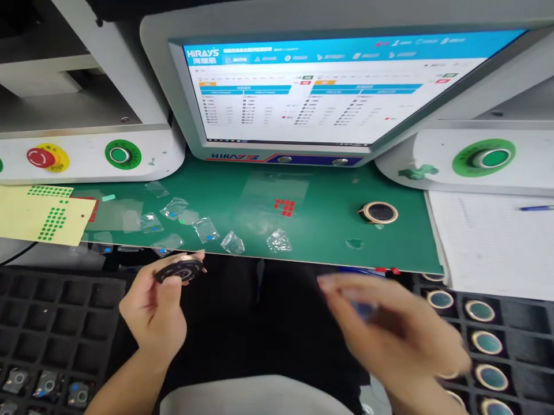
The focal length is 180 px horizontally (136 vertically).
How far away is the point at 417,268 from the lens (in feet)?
1.105

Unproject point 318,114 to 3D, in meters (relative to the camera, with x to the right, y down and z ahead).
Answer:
(0.040, -0.132, 0.224)

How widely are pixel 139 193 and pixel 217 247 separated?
0.628 feet

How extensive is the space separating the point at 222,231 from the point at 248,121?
0.204 m

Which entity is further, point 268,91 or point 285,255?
point 285,255

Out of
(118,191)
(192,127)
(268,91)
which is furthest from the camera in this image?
(118,191)

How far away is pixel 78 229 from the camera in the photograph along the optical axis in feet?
0.752

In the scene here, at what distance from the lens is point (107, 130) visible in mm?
201

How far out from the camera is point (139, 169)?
0.245m

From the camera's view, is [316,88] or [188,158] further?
[188,158]

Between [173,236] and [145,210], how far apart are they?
0.266ft

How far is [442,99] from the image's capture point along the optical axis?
218 millimetres

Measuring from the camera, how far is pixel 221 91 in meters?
0.175

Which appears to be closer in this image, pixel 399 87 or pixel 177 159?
pixel 399 87

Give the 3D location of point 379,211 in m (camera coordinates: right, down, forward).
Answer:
(0.140, 0.009, 0.337)

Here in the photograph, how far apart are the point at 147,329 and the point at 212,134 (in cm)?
29.4

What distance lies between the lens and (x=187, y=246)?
0.865 feet

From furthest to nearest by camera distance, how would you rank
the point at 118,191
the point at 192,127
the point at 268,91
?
the point at 118,191 > the point at 192,127 > the point at 268,91

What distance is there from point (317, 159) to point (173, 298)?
12.02 inches

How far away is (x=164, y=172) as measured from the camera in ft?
0.883

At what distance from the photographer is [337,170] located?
1.184 ft

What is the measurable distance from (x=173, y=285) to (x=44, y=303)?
1.454ft

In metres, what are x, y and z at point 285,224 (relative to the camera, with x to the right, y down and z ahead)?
(0.011, 0.036, 0.310)
